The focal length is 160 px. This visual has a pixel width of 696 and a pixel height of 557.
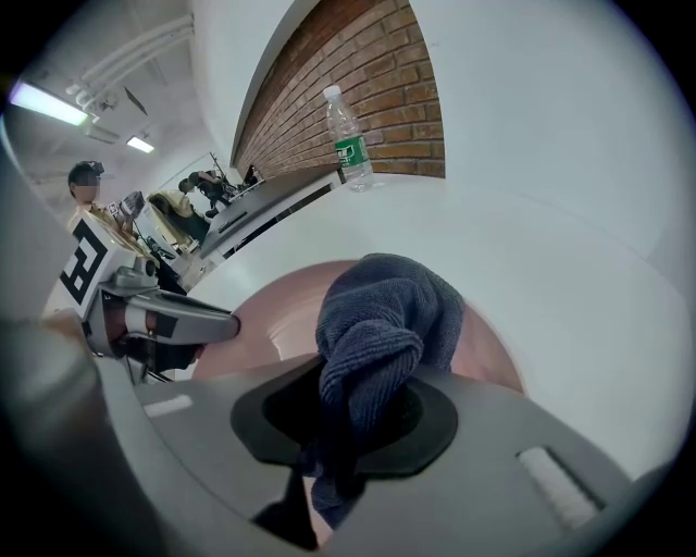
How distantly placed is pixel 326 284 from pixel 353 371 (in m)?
0.099

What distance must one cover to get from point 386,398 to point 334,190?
454 mm

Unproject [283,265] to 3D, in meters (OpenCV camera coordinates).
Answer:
(-0.101, -0.008, 0.248)

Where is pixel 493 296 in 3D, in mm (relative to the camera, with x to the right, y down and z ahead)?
(130, 22, 116)

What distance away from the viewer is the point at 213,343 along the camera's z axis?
134 mm

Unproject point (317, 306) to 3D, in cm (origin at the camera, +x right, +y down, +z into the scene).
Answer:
(-3.0, 3.4, 15.6)

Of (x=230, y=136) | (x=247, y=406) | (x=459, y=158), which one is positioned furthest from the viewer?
(x=230, y=136)

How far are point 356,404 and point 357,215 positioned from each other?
26.9 cm

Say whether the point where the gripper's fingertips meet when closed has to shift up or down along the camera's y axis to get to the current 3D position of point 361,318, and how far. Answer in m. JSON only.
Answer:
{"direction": "up", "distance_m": 0.028}

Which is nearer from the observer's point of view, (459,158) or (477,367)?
(477,367)

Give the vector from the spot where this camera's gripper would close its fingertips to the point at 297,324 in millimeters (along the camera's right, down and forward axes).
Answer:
(-43, 0, 47)

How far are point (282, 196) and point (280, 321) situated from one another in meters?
0.700

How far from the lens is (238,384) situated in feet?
0.176

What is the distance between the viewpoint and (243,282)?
255 millimetres

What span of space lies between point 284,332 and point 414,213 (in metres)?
0.240

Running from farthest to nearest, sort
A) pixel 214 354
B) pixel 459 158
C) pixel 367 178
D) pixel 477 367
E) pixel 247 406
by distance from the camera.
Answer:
1. pixel 367 178
2. pixel 459 158
3. pixel 214 354
4. pixel 477 367
5. pixel 247 406

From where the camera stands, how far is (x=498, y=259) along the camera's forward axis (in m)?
0.138

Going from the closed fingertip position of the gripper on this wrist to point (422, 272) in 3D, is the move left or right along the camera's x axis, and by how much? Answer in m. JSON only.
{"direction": "right", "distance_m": 0.058}

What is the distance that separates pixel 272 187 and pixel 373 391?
120.6 centimetres

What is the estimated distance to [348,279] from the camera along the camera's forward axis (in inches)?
4.30

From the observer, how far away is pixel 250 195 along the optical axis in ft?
3.850

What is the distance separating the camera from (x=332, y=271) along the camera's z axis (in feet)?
0.511

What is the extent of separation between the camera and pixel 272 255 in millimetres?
283

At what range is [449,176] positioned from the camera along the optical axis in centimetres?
27.3

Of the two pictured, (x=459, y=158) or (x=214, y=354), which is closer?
(x=214, y=354)

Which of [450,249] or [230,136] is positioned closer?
[450,249]

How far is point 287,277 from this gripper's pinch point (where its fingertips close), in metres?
0.088
